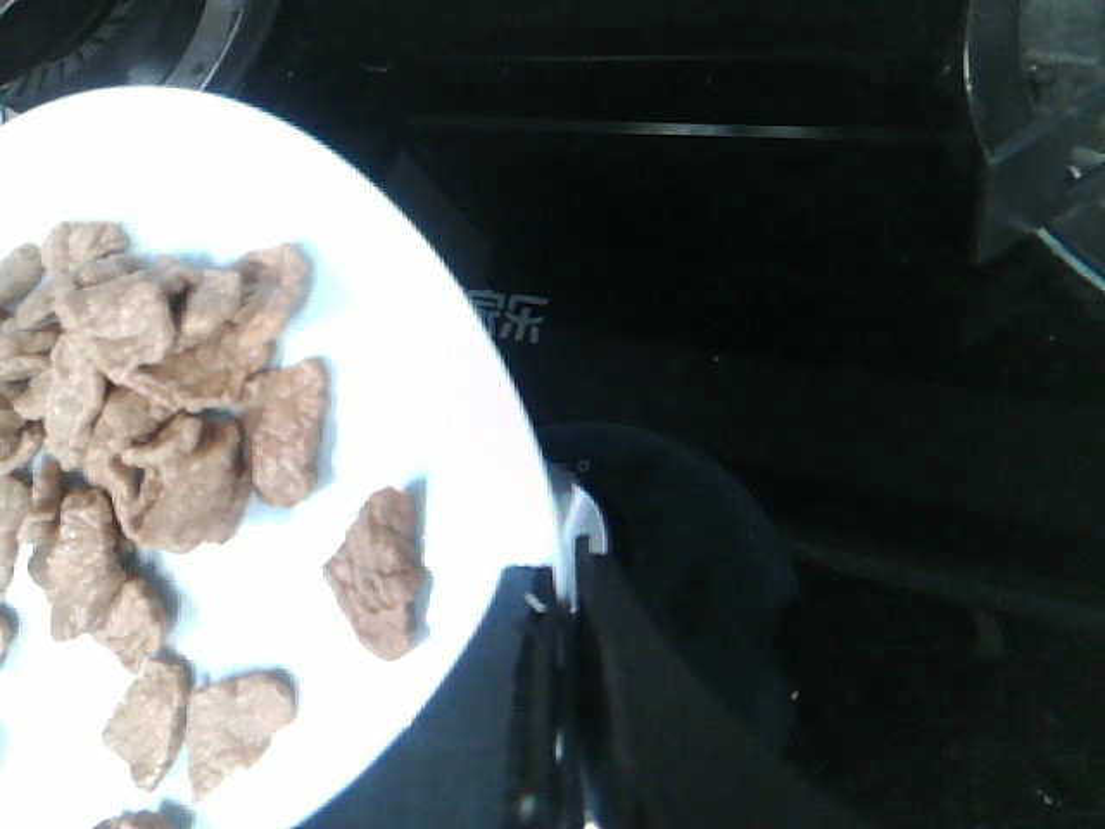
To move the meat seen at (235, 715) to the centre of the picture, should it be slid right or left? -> right
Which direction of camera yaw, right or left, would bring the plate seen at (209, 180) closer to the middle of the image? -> left
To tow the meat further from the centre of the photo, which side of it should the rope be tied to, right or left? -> left
